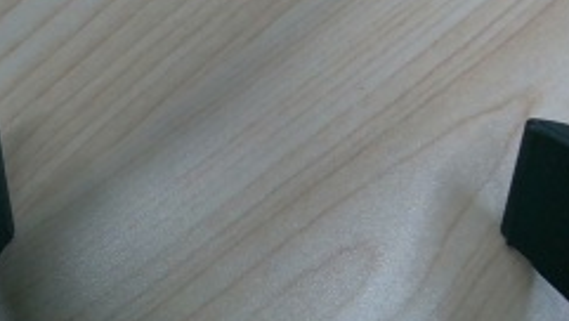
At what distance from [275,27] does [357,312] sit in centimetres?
6.9

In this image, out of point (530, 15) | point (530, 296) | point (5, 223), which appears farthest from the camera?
point (530, 15)

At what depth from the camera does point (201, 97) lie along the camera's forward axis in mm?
117

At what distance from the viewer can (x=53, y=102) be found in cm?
11.3

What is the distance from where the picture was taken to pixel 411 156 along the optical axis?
4.63 inches

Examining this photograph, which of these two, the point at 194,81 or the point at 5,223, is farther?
the point at 194,81

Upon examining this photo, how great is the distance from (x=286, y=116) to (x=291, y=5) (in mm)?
32

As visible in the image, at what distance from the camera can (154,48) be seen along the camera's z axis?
12.1 cm

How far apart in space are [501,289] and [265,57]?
7.0cm

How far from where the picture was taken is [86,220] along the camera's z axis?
0.104 metres

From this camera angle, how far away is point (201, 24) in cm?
12.5

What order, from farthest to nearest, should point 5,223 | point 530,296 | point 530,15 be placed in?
point 530,15 > point 530,296 > point 5,223

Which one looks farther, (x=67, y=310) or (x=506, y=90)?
(x=506, y=90)

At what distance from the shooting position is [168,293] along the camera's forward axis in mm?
100

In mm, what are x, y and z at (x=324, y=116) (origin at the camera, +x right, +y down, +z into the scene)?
(9, -10, 119)

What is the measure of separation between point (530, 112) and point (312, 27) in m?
0.054

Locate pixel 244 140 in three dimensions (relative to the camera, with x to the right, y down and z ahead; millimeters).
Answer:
(-9, -5, 115)

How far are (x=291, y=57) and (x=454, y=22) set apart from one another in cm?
4.3

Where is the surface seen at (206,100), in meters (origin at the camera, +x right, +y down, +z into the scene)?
(-0.018, -0.014, 0.117)

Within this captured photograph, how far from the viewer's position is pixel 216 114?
0.116m

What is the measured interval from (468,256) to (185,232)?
5.8cm

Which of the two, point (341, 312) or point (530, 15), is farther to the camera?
point (530, 15)

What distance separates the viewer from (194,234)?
0.105 metres
